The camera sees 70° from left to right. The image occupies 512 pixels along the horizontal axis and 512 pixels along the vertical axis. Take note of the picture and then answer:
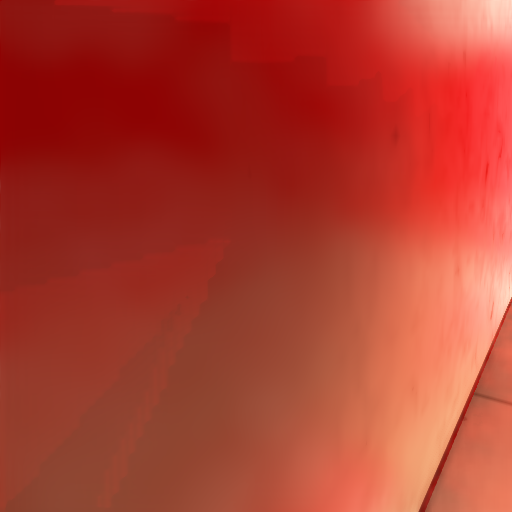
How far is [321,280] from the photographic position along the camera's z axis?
0.284ft

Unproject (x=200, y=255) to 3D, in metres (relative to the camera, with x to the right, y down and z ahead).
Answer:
(-0.009, 0.000, 0.057)

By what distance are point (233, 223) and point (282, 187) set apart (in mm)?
16

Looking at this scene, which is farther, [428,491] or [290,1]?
[428,491]

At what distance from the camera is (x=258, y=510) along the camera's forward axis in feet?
0.24

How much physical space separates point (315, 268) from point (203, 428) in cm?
4.1

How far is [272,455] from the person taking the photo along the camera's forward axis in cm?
7.6

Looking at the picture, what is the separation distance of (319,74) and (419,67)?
0.231ft

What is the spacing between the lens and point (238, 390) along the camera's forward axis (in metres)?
0.07

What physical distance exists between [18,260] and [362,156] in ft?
0.28

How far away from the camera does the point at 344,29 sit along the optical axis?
0.09m

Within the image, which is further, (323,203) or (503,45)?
(503,45)

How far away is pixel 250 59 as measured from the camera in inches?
2.47

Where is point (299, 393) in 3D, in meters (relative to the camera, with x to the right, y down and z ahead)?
(0.010, 0.031, 0.083)

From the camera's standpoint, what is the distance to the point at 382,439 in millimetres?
126

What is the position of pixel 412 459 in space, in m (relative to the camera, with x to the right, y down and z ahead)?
(0.067, 0.087, 0.157)

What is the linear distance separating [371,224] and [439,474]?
0.533 ft

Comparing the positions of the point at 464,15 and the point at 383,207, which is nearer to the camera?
the point at 383,207

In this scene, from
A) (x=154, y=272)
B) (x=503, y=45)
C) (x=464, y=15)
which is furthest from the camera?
(x=503, y=45)

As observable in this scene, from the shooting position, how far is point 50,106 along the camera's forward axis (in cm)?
4.0

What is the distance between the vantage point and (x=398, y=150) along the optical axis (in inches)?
4.67

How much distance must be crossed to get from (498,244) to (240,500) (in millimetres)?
322

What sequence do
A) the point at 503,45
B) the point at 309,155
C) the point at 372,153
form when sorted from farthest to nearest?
the point at 503,45 → the point at 372,153 → the point at 309,155
